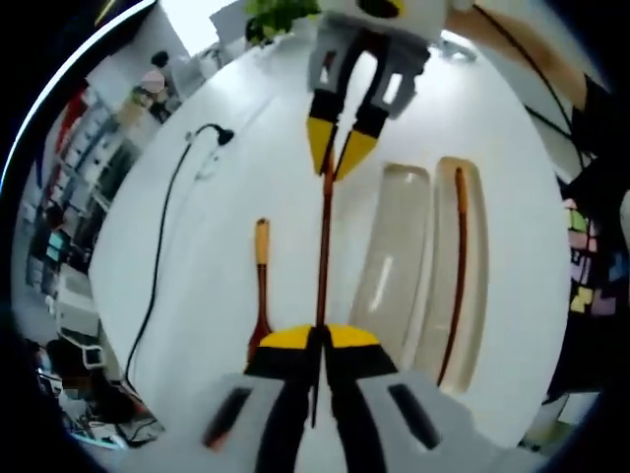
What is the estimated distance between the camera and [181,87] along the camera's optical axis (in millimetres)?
1386

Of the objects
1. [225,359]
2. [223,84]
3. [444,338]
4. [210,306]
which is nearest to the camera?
[444,338]

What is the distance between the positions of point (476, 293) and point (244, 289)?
238mm

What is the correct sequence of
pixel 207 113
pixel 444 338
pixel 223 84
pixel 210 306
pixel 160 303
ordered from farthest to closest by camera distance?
pixel 223 84, pixel 207 113, pixel 160 303, pixel 210 306, pixel 444 338

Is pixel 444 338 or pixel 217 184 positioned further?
pixel 217 184

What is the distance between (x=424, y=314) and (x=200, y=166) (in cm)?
41.4

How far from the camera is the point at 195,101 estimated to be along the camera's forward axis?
564mm

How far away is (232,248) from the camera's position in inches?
9.11

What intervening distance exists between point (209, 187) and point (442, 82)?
494 mm

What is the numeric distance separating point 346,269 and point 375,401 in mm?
148

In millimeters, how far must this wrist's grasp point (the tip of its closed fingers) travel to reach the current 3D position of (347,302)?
61

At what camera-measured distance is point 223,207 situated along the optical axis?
26.3cm

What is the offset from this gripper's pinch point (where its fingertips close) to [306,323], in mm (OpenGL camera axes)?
(-11, -33, -54)

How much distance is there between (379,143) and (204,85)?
3.085 feet

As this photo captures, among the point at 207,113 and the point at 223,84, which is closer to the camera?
the point at 207,113

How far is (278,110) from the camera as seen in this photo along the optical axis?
1.097 ft

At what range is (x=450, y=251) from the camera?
6.70 inches

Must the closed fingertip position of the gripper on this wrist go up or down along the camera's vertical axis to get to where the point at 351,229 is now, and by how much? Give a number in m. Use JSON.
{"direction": "up", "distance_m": 0.055}

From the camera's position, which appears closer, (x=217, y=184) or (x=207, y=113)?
(x=217, y=184)

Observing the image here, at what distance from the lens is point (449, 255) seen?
0.169 metres

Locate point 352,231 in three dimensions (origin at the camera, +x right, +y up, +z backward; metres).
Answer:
(0.032, 0.003, -0.205)

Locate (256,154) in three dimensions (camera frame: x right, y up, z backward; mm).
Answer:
(-100, 123, -291)

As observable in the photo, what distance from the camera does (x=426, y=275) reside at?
0.169m

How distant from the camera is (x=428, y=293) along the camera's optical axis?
0.532 feet

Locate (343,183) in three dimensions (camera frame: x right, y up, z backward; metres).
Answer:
(0.025, 0.057, -0.230)

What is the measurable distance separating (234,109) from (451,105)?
45.6 centimetres

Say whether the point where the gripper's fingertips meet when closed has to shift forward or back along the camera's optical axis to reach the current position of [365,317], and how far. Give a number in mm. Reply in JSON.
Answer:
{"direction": "forward", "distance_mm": 44}
